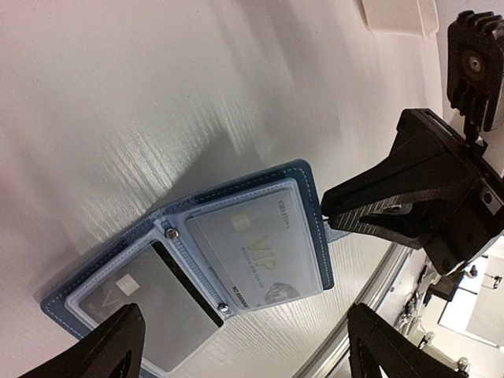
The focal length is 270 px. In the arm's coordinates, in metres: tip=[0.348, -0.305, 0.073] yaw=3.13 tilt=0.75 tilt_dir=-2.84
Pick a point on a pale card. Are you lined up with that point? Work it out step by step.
Pale card: pixel (256, 252)
Spot straight below the gripper: (172, 264)
Error right in the image ≈ 0.037 m
Error up in the image ≈ 0.006 m
Image right, in the arm's axes = (cos(yaw), sin(yaw)) = (cos(3.13), sin(3.13)) = (-1.000, 0.012)
Image up, in the arm's axes = (-sin(yaw), cos(yaw)) = (-0.012, -1.000)
Move = error right × image right + error up × image up = 0.037 × (-1.000, 0.012) + 0.006 × (-0.012, -1.000) = (-0.037, -0.006) m
Target = tip + move = (0.348, -0.305) + (-0.037, -0.006) = (0.311, -0.311) m
Length of the move = √((-0.037)² + (-0.006)²) = 0.037 m
Lined up (within 0.02 m)? 0.037 ≥ 0.02, so no
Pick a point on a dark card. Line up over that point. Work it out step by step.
Dark card: pixel (169, 295)
Spot straight below the gripper: (172, 264)
Error right in the image ≈ -0.004 m
Error up in the image ≈ -0.020 m
Image right, in the arm's axes = (cos(yaw), sin(yaw)) = (cos(3.13), sin(3.13)) = (-1.000, 0.012)
Image up, in the arm's axes = (-sin(yaw), cos(yaw)) = (-0.012, -1.000)
Move = error right × image right + error up × image up = -0.004 × (-1.000, 0.012) + (-0.020) × (-0.012, -1.000) = (0.004, 0.020) m
Target = tip + move = (0.348, -0.305) + (0.004, 0.020) = (0.352, -0.285) m
Length of the move = √(0.004² + 0.020²) = 0.02040 m
Lined up to begin with (within 0.02 m)? 0.02040 ≥ 0.02, so no
